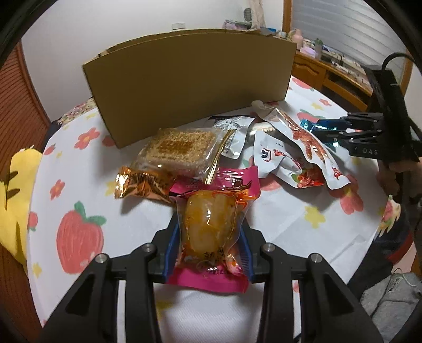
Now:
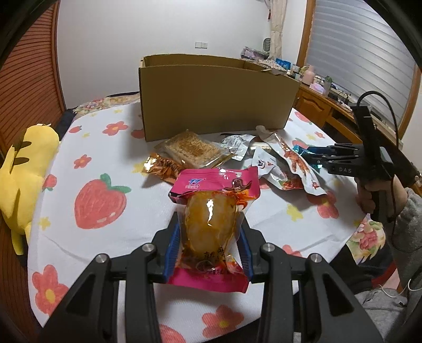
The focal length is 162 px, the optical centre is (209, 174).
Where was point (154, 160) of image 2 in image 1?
[126, 176]
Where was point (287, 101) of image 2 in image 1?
[285, 67]
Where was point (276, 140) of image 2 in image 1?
[279, 117]
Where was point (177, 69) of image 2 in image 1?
[131, 51]
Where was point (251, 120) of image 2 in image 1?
[245, 96]
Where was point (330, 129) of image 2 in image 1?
[329, 93]
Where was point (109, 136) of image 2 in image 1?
[80, 150]
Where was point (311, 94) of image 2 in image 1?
[303, 58]
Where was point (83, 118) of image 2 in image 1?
[57, 133]
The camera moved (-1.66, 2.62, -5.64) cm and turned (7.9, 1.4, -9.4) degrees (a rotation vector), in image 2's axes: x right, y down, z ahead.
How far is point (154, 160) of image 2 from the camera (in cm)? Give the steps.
In image 1: (126, 176)
Lens distortion: too large to triangulate
Depth: about 19.3 cm
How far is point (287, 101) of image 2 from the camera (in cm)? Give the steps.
In image 1: (285, 67)
Lens distortion: too large to triangulate
Depth: about 28.7 cm
